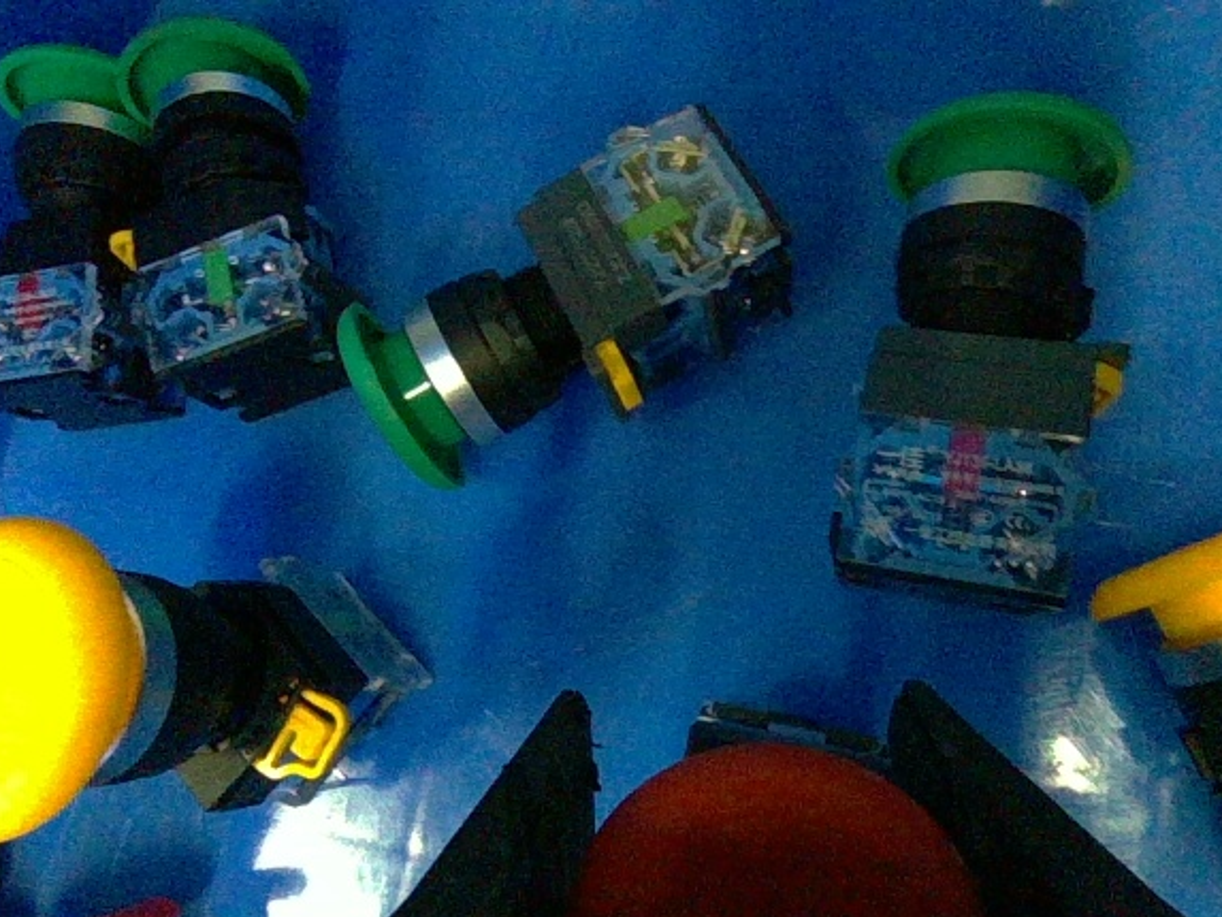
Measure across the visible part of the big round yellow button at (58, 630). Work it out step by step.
Actual size ≈ 3.3 cm
Opposite edges: (58, 525), (58, 811)
Apparent size = 811 − 525 = 286 px
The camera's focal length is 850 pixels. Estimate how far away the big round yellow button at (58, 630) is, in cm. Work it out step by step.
Depth = focal length × actual size ÷ apparent size = 850 × 3.3 ÷ 286 = 9.8 cm
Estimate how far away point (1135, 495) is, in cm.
14.6
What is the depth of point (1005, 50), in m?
0.169
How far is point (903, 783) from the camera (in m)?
0.106
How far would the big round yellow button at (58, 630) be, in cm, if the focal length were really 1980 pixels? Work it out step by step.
Depth = focal length × actual size ÷ apparent size = 1980 × 3.3 ÷ 286 = 22.8 cm
